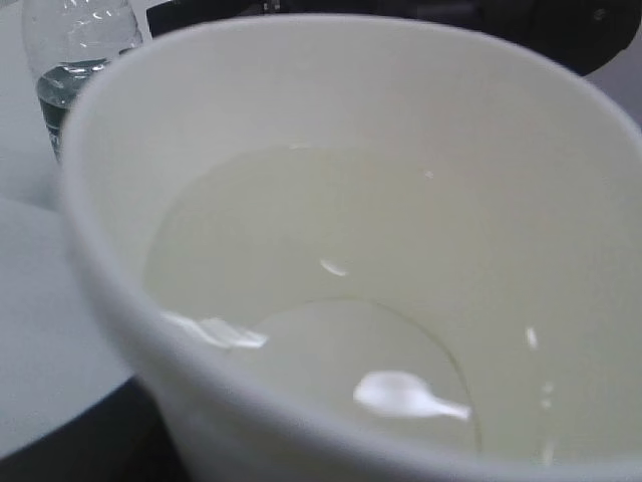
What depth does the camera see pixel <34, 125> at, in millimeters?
401 millimeters.

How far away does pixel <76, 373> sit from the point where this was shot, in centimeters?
24.5 centimeters.

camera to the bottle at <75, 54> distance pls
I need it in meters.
0.272 meters.

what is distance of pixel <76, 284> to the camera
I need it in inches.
11.2 inches.

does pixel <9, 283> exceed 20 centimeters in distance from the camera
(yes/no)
Yes.

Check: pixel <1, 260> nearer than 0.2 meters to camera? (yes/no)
No.

